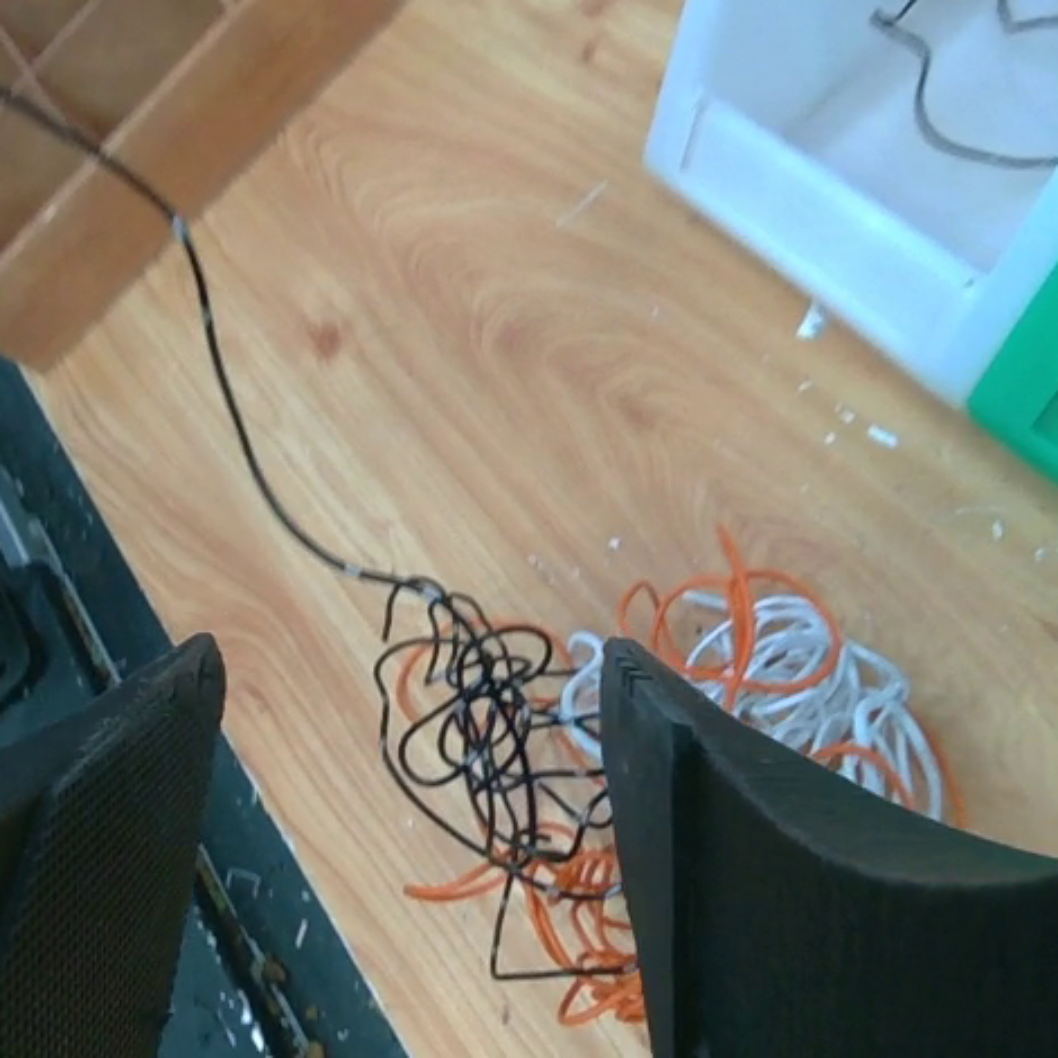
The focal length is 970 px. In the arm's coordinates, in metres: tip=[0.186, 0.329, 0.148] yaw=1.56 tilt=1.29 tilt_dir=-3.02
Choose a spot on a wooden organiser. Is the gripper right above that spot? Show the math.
Wooden organiser: pixel (178, 77)
Where the gripper would land: (645, 780)
Gap right in the picture: about -0.149 m
Gap up in the picture: about 0.272 m
Picture right, in the arm's axes = (cos(yaw), sin(yaw)) = (cos(1.56), sin(1.56)) = (0.011, 1.000)
Picture up, in the arm's axes = (-sin(yaw), cos(yaw)) = (-1.000, 0.011)
Move = gap right * picture right + gap up * picture up = -0.149 * (0.011, 1.000) + 0.272 * (-1.000, 0.011) = (-0.274, -0.146) m
Target = tip + move = (0.186, 0.329) + (-0.274, -0.146) = (-0.088, 0.183) m
Length of the move = sqrt((-0.274)^2 + (-0.146)^2) = 0.310 m
Lined up (within 0.02 m)? 0.310 >= 0.02, so no
